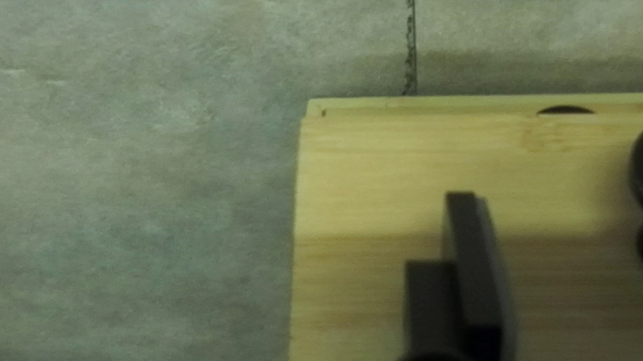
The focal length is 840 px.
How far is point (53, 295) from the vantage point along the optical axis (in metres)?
0.427

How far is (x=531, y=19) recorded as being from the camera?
0.279 metres

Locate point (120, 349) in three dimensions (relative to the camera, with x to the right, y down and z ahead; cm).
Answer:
(-11.0, 9.4, 47.1)

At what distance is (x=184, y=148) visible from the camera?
337mm

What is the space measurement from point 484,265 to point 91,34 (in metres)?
0.207

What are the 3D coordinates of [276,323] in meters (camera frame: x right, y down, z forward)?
(-0.023, 0.075, 0.444)

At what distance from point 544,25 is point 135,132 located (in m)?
0.158

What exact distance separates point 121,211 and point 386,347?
22.8cm

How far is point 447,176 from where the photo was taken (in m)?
0.186

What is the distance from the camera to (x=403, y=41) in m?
0.288

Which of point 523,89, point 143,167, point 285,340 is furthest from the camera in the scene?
point 285,340

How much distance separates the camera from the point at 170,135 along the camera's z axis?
0.331 m

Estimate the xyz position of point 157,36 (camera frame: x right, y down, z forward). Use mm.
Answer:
(-55, -49, 290)

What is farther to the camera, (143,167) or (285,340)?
(285,340)

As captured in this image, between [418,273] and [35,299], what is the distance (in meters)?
0.338

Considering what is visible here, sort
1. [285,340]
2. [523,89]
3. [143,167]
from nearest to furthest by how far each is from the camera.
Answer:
[523,89]
[143,167]
[285,340]

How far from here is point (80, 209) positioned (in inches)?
14.54

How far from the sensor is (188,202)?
364mm

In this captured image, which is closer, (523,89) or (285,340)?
(523,89)

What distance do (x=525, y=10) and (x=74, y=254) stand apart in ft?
0.775

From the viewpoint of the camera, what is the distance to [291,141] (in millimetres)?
331

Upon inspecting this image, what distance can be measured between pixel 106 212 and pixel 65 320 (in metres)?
0.104
